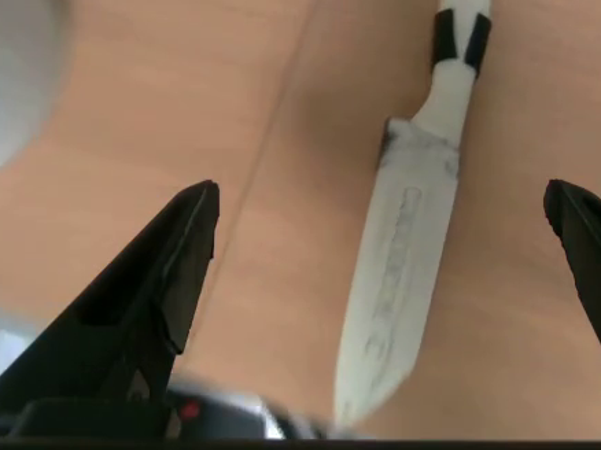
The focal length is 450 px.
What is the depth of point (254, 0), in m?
0.27
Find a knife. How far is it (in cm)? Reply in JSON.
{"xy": [416, 217], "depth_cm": 22.6}
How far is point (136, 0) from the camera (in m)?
0.27
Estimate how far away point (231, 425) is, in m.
0.22
